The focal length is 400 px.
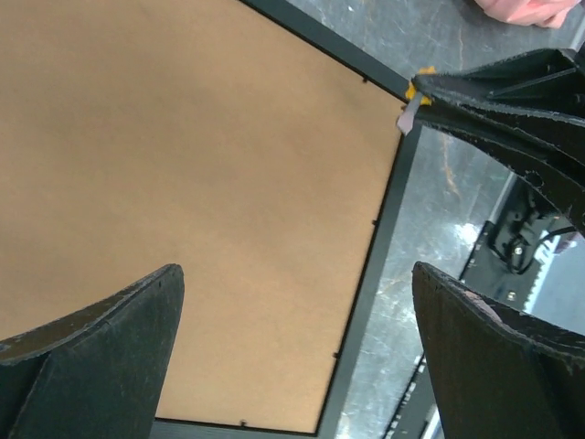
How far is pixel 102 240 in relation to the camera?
260 mm

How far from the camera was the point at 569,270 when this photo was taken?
51.8cm

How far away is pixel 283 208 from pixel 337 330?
0.386ft

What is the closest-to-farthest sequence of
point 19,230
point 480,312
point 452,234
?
point 480,312, point 19,230, point 452,234

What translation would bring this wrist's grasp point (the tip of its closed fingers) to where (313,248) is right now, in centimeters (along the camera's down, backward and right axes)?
(0.5, -18.0, 1.7)

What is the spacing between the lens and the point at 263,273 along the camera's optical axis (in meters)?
0.310

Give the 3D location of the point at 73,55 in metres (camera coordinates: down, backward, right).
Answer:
(-0.104, -0.251, -0.138)

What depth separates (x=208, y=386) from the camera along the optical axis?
29.4cm

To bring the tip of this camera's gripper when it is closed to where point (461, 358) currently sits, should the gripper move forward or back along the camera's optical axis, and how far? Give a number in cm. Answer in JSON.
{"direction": "back", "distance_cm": 4.8}

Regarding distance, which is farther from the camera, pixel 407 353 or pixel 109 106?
pixel 407 353

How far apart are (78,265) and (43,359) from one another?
0.209 m

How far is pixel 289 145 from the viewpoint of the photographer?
12.47 inches

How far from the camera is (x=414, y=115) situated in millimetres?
227

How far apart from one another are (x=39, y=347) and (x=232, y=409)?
0.848 ft

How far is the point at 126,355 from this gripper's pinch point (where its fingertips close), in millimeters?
67

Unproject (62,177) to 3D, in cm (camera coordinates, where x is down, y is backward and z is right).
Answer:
(-2.6, -25.0, -14.4)

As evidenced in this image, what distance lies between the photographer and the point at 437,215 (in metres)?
0.414

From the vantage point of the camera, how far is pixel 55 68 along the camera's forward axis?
24.7 cm

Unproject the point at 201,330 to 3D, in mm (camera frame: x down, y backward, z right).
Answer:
(81, -290, -67)

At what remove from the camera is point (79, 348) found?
79 millimetres

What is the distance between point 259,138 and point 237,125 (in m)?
0.019

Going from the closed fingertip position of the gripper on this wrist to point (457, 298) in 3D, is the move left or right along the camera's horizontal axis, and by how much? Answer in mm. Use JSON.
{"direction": "right", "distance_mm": 43}

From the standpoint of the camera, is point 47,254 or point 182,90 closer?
point 47,254

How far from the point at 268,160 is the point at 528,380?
0.257 meters

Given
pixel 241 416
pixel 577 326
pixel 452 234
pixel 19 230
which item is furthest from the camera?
pixel 577 326

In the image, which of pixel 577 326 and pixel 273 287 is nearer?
pixel 273 287

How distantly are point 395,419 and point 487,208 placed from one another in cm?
25.2
